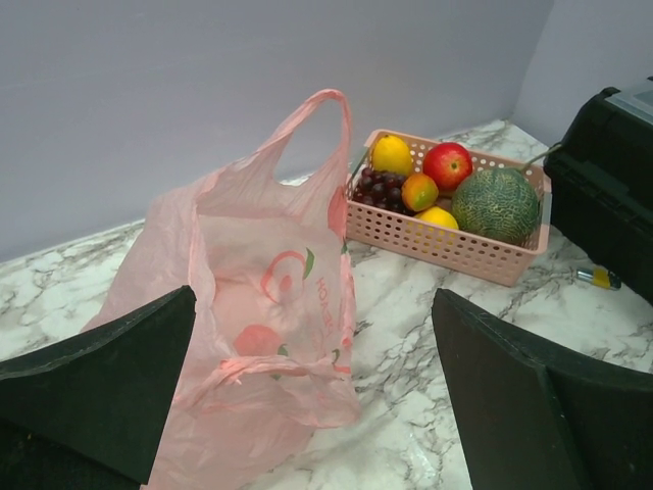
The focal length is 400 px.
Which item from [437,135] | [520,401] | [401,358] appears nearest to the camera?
[520,401]

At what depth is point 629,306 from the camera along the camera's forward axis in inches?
21.98

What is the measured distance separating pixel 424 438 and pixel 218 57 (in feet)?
1.810

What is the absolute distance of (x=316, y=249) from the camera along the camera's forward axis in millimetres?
534

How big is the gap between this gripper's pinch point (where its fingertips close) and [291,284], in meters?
0.428

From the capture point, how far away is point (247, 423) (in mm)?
328

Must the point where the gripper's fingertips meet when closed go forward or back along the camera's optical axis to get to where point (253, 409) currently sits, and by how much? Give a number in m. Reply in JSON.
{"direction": "forward", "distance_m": 0.172}

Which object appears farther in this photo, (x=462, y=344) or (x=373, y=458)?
(x=373, y=458)

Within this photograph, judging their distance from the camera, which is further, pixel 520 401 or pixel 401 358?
pixel 401 358

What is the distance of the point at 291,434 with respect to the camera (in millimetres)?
373

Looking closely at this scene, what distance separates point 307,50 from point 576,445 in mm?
638

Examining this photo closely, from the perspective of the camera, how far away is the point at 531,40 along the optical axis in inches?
31.28

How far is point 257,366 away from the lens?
23.4cm

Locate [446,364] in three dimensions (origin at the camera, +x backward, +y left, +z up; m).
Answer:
(-0.138, -0.041, -0.040)

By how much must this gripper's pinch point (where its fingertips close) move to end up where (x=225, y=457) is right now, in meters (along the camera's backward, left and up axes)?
(-0.194, 0.083, -0.161)

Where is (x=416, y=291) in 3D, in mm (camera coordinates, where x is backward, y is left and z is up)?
(-571, -125, -59)

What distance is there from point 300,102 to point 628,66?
22.43 inches

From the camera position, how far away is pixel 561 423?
0.226 feet

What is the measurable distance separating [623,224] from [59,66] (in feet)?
2.450

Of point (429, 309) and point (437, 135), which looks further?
point (437, 135)

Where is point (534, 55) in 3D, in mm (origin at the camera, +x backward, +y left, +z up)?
(-826, -428, 405)

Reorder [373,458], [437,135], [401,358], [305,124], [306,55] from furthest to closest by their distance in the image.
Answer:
1. [437,135]
2. [305,124]
3. [306,55]
4. [401,358]
5. [373,458]

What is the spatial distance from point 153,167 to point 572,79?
0.793 metres

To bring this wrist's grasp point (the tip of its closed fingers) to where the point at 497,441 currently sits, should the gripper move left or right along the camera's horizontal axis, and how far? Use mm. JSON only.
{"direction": "right", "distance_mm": 47}

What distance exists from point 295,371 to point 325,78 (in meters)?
0.528

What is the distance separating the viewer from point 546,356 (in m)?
0.085

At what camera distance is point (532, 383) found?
0.078 metres
